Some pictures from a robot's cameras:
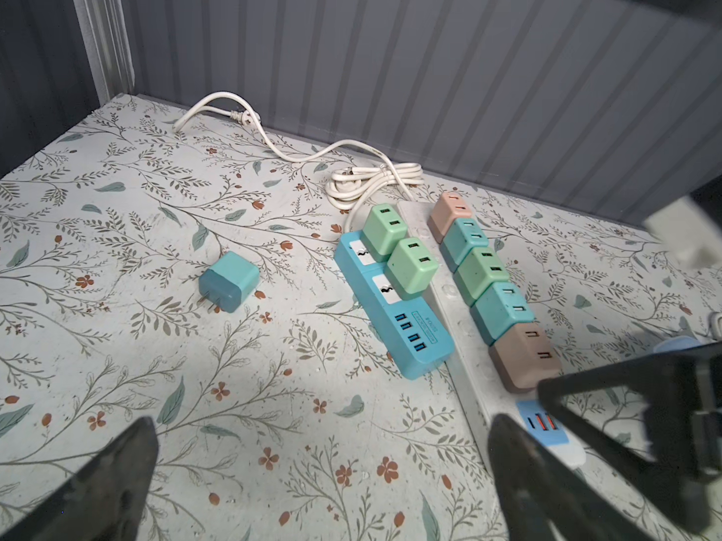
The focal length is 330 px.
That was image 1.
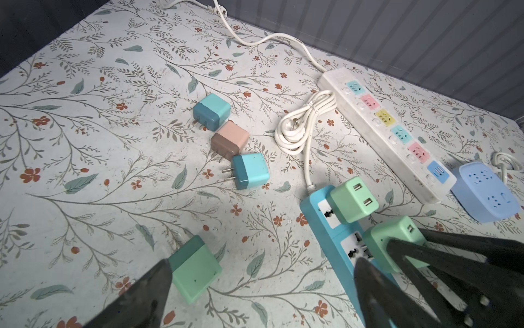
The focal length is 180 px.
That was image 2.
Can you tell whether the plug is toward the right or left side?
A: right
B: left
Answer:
A
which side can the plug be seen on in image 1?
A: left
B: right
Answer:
A
